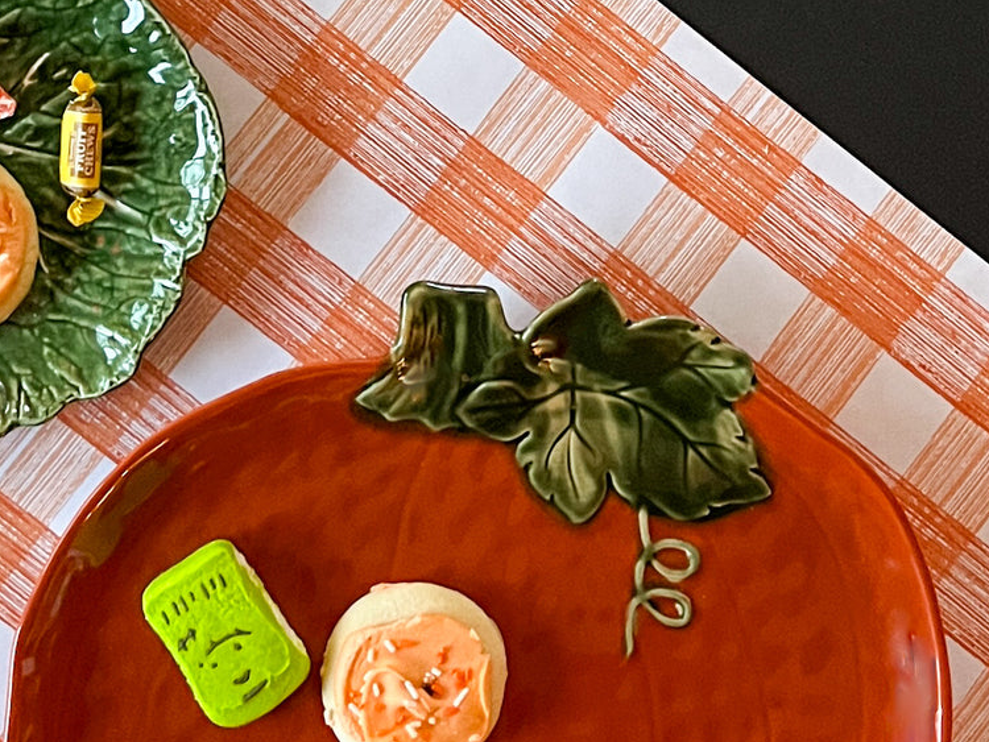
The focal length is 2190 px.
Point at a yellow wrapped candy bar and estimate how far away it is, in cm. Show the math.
Position in the image: (82, 152)
Opposite edges: (82, 70), (82, 224)
Size in pixels = 224 − 70 = 154 px
True size ≈ 5.3 cm
Depth = focal length × true size ÷ size in pixels = 2190 × 5.3 ÷ 154 = 75.4 cm
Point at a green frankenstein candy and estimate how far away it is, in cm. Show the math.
Position in the image: (226, 635)
Opposite edges: (181, 560), (270, 708)
Size in pixels = √((270 − 181)² + (708 − 560)²) = 173 px
True size ≈ 6.0 cm
Depth = focal length × true size ÷ size in pixels = 2190 × 6.0 ÷ 173 = 76.0 cm
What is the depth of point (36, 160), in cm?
77.4
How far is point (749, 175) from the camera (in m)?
0.80
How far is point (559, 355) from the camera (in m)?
0.75
